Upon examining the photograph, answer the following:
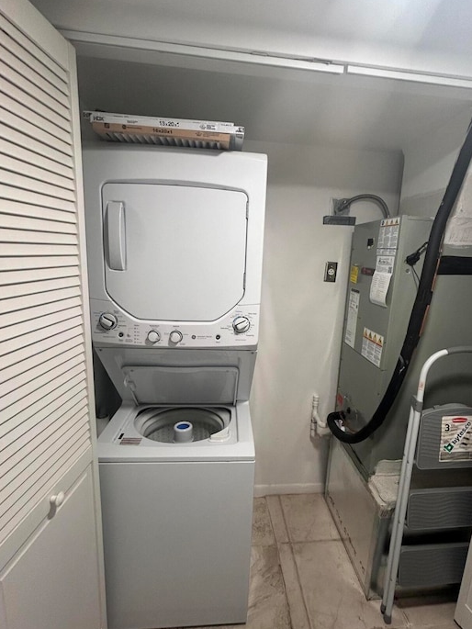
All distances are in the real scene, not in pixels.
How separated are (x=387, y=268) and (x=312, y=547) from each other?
165cm

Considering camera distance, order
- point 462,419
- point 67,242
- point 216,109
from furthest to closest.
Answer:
1. point 216,109
2. point 462,419
3. point 67,242

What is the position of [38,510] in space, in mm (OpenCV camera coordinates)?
(-525, 524, 906)

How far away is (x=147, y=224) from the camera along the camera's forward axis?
1.33m

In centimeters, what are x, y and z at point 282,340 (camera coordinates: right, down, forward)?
(31, 17, 212)

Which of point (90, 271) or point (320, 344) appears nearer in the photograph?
point (90, 271)

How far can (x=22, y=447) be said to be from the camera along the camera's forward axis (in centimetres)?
85

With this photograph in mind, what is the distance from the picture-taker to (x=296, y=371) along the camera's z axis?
2.16m

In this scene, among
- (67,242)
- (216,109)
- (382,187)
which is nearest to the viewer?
(67,242)

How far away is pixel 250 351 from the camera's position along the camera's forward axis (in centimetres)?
147

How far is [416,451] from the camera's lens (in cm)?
135

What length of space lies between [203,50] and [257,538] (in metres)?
2.38

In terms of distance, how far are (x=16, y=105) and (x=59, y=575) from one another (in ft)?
4.25

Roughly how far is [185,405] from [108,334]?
0.57m

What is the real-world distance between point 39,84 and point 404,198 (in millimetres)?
1792

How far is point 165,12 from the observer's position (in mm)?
1046

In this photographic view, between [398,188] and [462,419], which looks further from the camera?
[398,188]

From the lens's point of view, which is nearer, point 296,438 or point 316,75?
point 316,75

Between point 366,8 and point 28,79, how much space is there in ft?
3.07

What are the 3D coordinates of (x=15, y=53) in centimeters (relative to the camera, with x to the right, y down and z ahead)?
(-49, -59, 78)

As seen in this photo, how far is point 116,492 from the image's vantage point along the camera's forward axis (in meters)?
1.31

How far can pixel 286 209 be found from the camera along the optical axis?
1967mm

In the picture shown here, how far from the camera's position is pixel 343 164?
6.35ft
